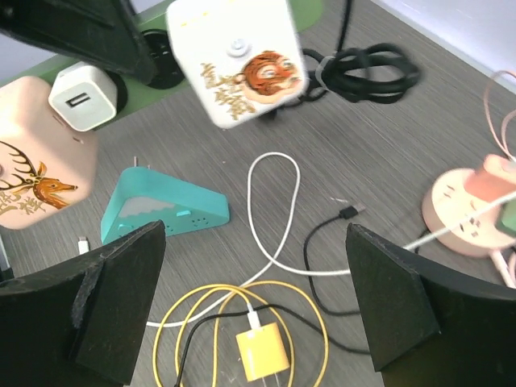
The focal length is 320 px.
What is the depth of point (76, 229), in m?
0.394
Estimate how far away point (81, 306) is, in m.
0.081
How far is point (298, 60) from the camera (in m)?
0.158
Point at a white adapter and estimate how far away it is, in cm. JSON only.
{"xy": [83, 96], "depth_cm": 16.8}
